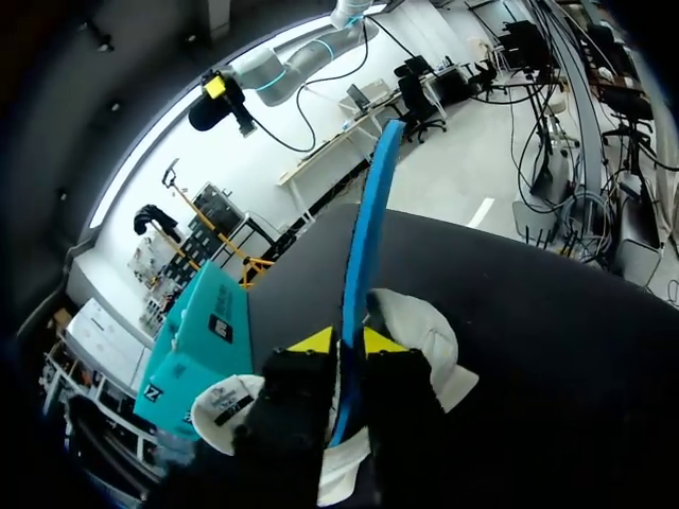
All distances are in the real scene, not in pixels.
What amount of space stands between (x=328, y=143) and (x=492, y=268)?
8.924ft

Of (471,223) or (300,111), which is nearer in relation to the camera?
(471,223)

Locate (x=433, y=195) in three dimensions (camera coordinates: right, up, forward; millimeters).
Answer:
(766, 466, 1776)

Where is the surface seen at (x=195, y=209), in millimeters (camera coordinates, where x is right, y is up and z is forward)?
(-1522, 416, 1908)

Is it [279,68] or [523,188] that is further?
[523,188]

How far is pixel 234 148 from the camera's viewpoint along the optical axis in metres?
2.474

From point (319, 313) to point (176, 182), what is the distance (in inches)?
96.13

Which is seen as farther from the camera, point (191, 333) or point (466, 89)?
point (466, 89)

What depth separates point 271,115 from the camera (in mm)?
2522

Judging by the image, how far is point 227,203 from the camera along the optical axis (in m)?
2.335

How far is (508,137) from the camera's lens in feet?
5.235

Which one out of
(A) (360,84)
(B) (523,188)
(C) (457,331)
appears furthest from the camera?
(A) (360,84)

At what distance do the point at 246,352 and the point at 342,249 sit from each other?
11.29 inches

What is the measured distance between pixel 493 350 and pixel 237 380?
0.211 metres

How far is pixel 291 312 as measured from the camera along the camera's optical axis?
0.409 m

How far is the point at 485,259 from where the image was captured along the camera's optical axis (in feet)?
0.745

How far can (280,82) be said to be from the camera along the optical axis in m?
0.458

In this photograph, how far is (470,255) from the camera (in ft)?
0.806

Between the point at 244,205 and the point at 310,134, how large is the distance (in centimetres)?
134.4

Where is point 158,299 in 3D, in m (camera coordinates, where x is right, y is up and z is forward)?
(-2.854, -0.765, 2.499)

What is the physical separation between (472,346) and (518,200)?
86.6 cm

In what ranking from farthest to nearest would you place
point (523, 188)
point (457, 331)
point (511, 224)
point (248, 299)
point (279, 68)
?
1. point (511, 224)
2. point (523, 188)
3. point (248, 299)
4. point (279, 68)
5. point (457, 331)

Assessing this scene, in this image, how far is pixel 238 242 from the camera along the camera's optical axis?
2886mm
